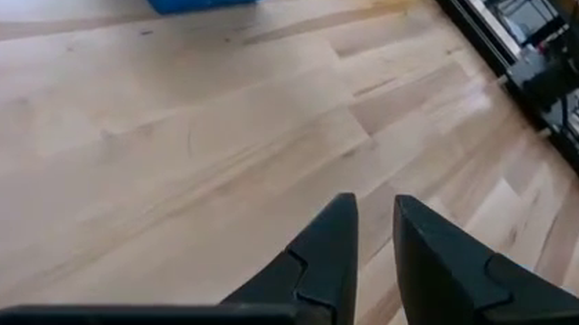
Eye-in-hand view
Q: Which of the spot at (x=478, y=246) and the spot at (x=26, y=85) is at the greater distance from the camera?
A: The spot at (x=26, y=85).
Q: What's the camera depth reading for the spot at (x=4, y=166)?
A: About 26.7 cm.
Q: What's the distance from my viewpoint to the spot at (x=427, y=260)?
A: About 7.5 cm.
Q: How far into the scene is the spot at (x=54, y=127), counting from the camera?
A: About 29.2 cm.
